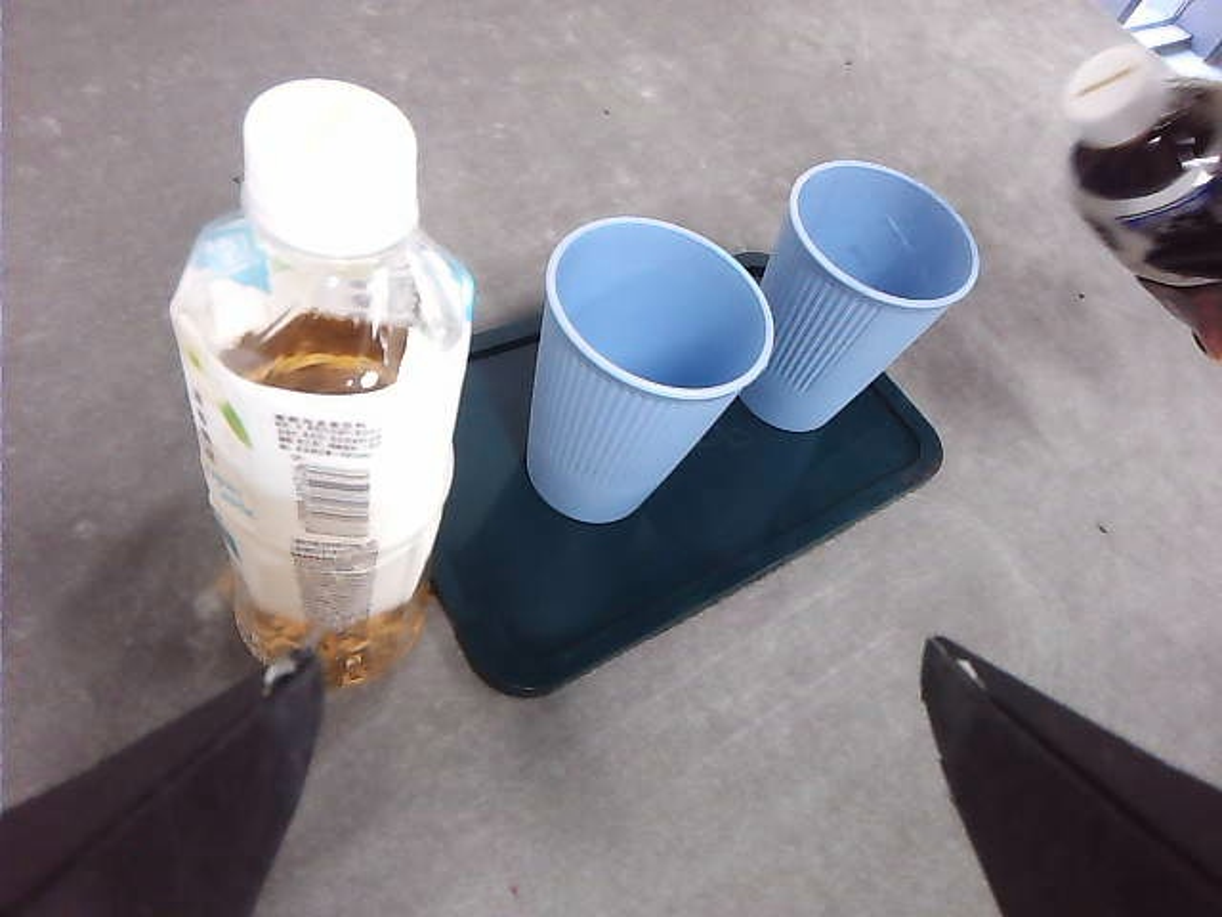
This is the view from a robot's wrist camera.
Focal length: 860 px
The white cap seen at (329, 182) is how far from the black tray seen at (545, 593)? Reply in plain English. -> Estimated: 8.6 inches.
What would you say the width of the white cap seen at (329, 182) is? Reply in plain English. -> Roughly 1.2 inches.
Of the white cap seen at (329, 182) and the black tray seen at (545, 593), which sits deeper in the scene? Reply in plain English. -> The more distant is the black tray.
